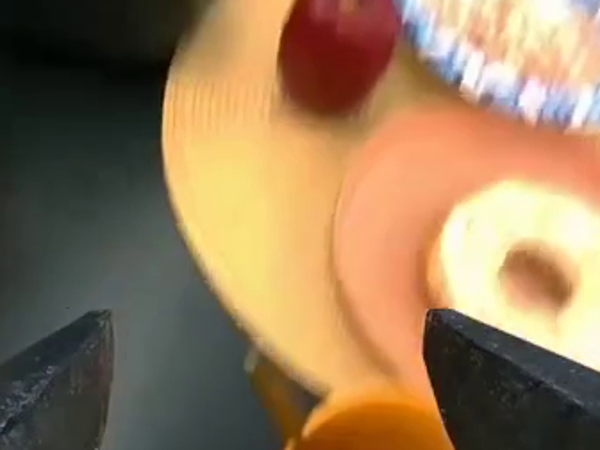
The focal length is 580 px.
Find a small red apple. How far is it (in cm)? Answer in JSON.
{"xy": [341, 27], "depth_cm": 27.9}
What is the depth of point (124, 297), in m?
0.289
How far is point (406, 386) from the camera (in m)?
0.274
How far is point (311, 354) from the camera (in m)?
0.282
